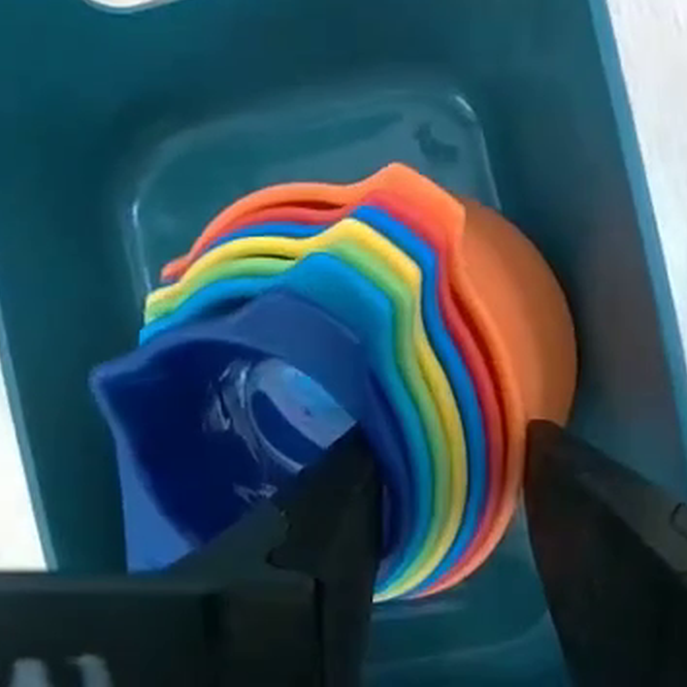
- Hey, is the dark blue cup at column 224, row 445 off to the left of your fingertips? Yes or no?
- Yes.
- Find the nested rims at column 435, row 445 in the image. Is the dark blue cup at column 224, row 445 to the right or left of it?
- Left.
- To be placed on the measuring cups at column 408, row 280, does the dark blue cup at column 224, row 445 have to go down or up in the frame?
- Up.
